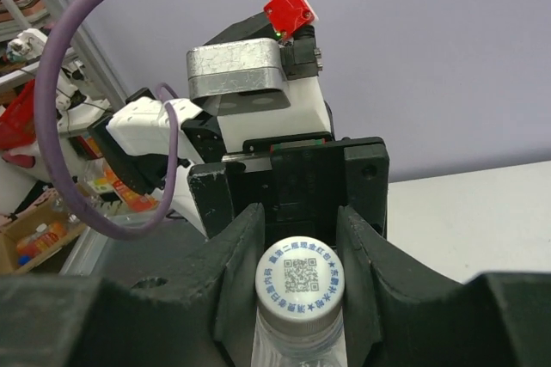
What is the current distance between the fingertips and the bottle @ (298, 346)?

0.049 m

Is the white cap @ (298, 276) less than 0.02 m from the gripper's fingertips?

no

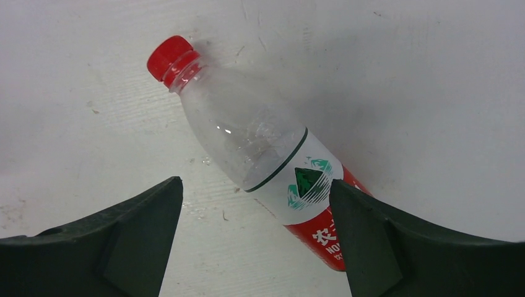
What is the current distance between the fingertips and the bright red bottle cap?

0.092 m

